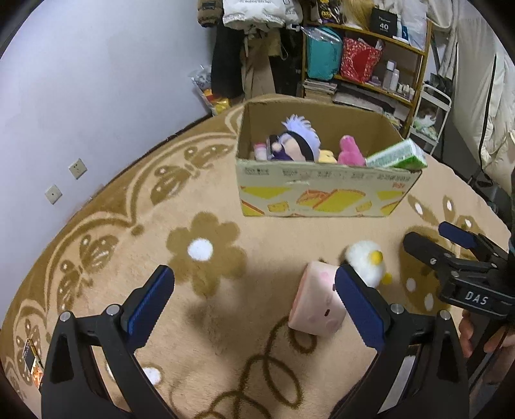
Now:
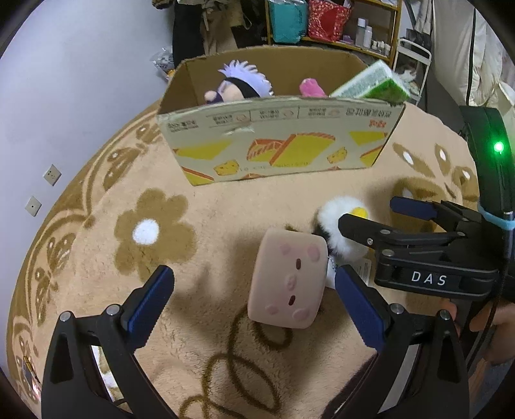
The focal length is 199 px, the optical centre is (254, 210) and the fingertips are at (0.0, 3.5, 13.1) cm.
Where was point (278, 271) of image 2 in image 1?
[319, 291]
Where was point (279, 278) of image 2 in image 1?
[320, 296]
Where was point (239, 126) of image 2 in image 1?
[299, 179]
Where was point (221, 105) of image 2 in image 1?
[292, 163]
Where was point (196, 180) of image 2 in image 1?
[249, 212]
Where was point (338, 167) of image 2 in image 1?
[362, 214]
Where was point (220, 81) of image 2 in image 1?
[281, 131]
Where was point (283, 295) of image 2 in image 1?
[321, 308]
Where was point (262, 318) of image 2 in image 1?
[301, 326]
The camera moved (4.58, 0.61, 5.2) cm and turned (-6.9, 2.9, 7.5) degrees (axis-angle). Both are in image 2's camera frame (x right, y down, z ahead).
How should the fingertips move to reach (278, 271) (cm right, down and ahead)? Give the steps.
In image 1: (319, 291)
Lens distortion: too large to triangulate
Estimated depth ~ 13.1 cm
Right of the camera = (x - centre x) * depth / focal length = (278 - 254) * 13.1 / 199 = 1.6 cm
Down from the camera = (y - centre y) * depth / focal length = (271 - 210) * 13.1 / 199 = 4.0 cm
Offset = (right, down, depth) - fingertips = (1.6, 4.0, 13.1) - (0.0, 3.5, 13.1) = (1.6, 0.5, 0.0) cm
Would closing now pinch that exact spot? yes
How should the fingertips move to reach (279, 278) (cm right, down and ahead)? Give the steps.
In image 1: (320, 296)
Lens distortion: too large to triangulate
Estimated depth ~ 12.9 cm
Right of the camera ~ 1.7 cm
Down from the camera ~ 4.6 cm
Offset = (right, down, depth) - fingertips = (1.7, 4.6, 12.9) - (0.0, 3.5, 13.1) = (1.7, 1.1, -0.2) cm
Would closing now pinch that exact spot? maybe
